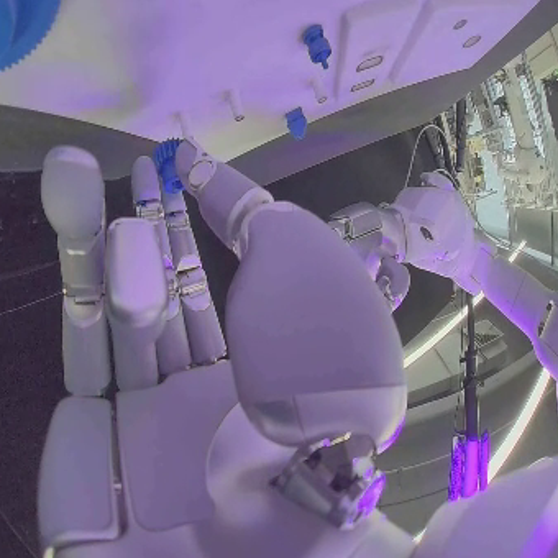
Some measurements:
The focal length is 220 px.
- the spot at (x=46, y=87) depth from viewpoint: 45 mm
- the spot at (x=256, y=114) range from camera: 186 mm
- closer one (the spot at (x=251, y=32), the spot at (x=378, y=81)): The spot at (x=251, y=32)
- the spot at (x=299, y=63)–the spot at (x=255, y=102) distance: 51 mm
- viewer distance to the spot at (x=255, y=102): 163 mm
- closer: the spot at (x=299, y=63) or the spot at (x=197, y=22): The spot at (x=197, y=22)
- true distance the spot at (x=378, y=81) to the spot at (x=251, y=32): 151 mm
